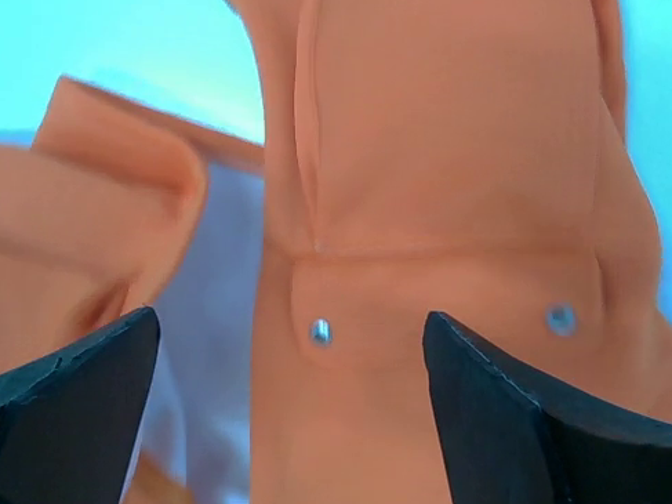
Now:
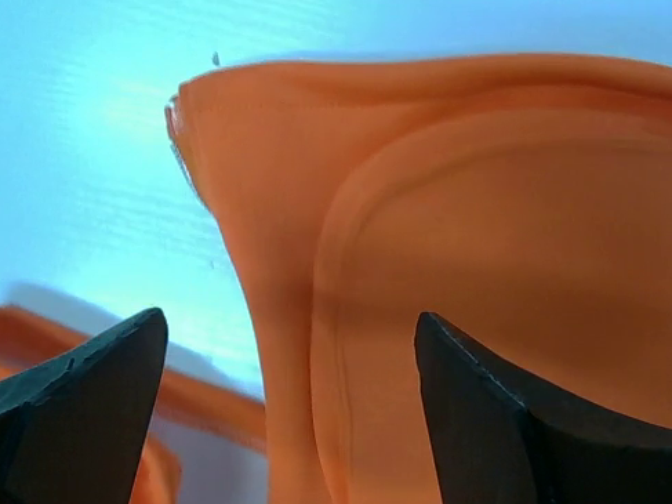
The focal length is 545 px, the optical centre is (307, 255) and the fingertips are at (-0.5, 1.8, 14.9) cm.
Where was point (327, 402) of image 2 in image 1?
[305, 129]
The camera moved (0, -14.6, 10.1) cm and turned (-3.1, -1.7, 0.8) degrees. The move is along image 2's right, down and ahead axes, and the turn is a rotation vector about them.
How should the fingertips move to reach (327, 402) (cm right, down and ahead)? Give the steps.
In image 1: (305, 129)
Lens distortion: small
With the camera's turn undone = (305, 129) rotated by (3.1, 1.7, -0.8) degrees = (319, 97)
Shift in y = 97 - 402 = -305 px
Pixels from centre = 97 - 255 = -158 px
Depth = (focal length · move down - pixels from centre · move ahead) / shift = (545 · (-14.6) - (-158) · 10.1) / (-305) = (-7957 - (-1595.8)) / (-305) = -6361.2 / (-305) = 20.9 cm
Right of the camera = (x - centre x) · depth / focal length = (327 - 307) · 20.9 / 545 = 0.8 cm
Down from the camera = (y - centre y) · depth / focal length = (402 - 255) · 20.9 / 545 = 5.6 cm
Offset = (right, down, depth) - fingertips = (0.8, 5.6, 20.9) - (-0.5, 1.8, 14.9) = (1.3, 3.8, 6.0) cm
Between the fingers? no
